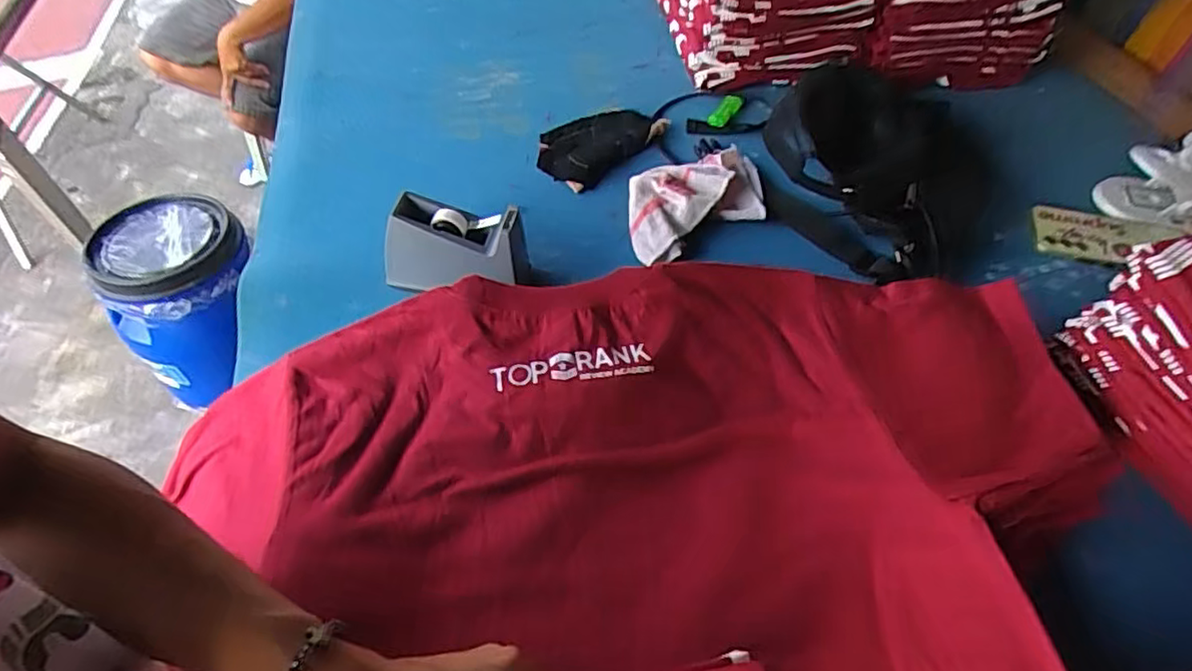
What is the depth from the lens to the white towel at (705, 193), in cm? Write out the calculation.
Edge pixels: (628, 224), (762, 186)
True span across the view ≈ 15.8 cm
Apparent span = √((762 − 628)² + (224 − 186)²) = 139 px
Focal length ≈ 640 px
Distance from the camera = focal length × true span / apparent span = 640 × 15.8 / 139 = 72.7 cm
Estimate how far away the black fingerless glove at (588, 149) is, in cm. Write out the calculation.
Edge pixels: (537, 168), (655, 121)
True span across the view ≈ 16.3 cm
Apparent span = √((655 − 537)² + (168 − 121)²) = 127 px
Distance from the camera = focal length × true span / apparent span = 640 × 16.3 / 127 = 82.1 cm
